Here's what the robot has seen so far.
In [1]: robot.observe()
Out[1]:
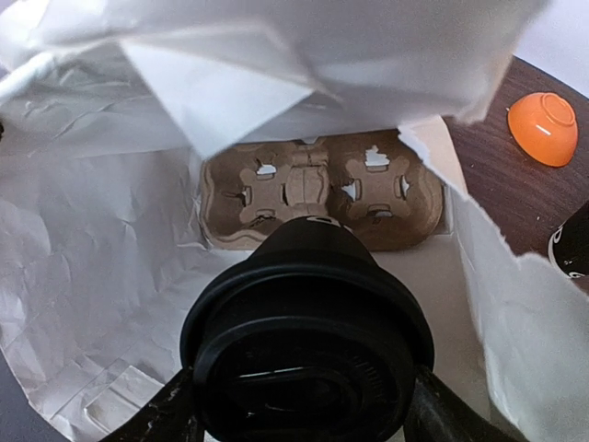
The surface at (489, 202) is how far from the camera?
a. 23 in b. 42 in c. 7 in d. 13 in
d
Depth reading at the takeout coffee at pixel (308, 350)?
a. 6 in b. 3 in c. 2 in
b
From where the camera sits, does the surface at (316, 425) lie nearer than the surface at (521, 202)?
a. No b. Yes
b
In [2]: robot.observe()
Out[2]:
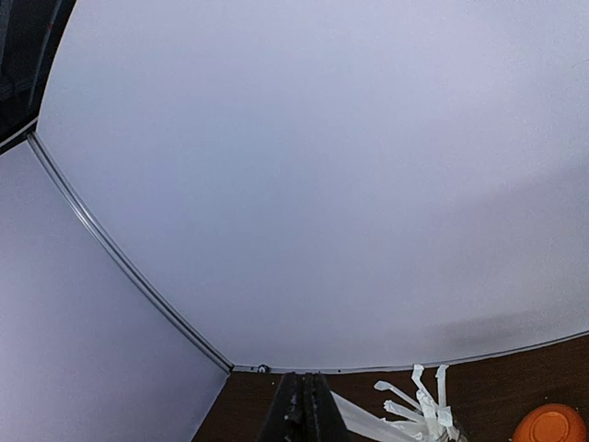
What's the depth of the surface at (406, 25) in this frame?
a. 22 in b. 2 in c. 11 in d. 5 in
c
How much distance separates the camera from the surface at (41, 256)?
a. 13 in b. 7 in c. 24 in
c
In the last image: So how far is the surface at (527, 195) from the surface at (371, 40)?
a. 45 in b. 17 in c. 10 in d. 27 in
c
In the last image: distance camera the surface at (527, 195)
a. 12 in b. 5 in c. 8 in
a
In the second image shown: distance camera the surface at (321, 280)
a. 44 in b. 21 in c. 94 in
b
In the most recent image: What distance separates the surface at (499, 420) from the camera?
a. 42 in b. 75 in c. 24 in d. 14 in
d
